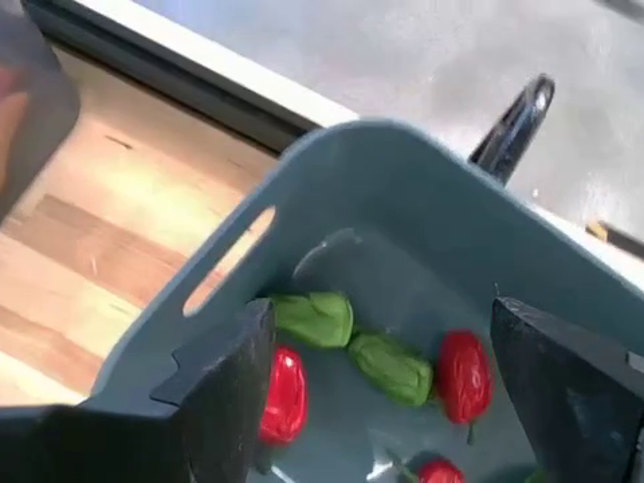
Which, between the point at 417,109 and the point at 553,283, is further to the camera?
the point at 417,109

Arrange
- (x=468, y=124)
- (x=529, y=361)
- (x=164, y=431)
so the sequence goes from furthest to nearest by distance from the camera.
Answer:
(x=468, y=124) > (x=529, y=361) > (x=164, y=431)

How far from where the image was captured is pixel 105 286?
21.1 centimetres

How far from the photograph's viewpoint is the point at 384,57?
1.253 meters

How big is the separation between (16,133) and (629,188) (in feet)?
4.669

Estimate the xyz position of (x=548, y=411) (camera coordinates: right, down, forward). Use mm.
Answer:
(43, 32, 79)

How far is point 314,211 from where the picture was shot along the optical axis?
18.0 cm

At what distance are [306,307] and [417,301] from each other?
5.6 cm

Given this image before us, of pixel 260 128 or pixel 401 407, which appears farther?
pixel 260 128

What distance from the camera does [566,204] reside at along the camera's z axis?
1.164 metres

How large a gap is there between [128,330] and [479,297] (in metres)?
0.151

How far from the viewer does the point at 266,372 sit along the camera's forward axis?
9.6 centimetres

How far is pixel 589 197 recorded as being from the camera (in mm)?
1173

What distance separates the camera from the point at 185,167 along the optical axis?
227mm

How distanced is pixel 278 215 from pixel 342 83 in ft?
3.783

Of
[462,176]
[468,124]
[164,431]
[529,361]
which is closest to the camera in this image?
[164,431]

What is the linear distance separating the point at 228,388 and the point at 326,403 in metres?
0.133

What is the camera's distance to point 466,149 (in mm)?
1187

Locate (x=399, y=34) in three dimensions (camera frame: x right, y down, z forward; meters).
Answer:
(0.230, -0.617, 1.276)

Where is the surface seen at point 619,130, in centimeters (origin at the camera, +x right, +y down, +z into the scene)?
(88.7, -33.1, 123.1)

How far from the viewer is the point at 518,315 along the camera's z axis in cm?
9.0

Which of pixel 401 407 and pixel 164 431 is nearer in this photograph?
pixel 164 431

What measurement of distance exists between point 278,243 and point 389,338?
0.224ft
